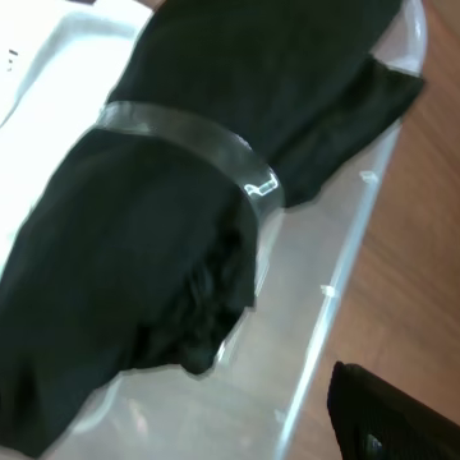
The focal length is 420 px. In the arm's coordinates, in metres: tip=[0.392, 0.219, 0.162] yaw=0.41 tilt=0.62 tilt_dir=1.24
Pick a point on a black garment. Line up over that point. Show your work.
Black garment: pixel (124, 294)
Spot straight below the gripper: (123, 343)
Gap right in the picture ≈ 0.000 m
Gap up in the picture ≈ 0.015 m
Picture right, in the arm's axes = (cos(yaw), sin(yaw)) = (cos(0.41), sin(0.41)) = (0.917, 0.399)
Picture up, in the arm's axes = (-sin(yaw), cos(yaw)) = (-0.399, 0.917)
Move = gap right × picture right + gap up × picture up = 0.000 × (0.917, 0.399) + 0.015 × (-0.399, 0.917) = (-0.006, 0.014) m
Target = tip + move = (0.392, 0.219) + (-0.006, 0.014) = (0.386, 0.233) m
Distance to move = √((-0.006)² + 0.014²) = 0.015 m
Already lined up (within 0.02 m)? 0.015 < 0.02, so yes
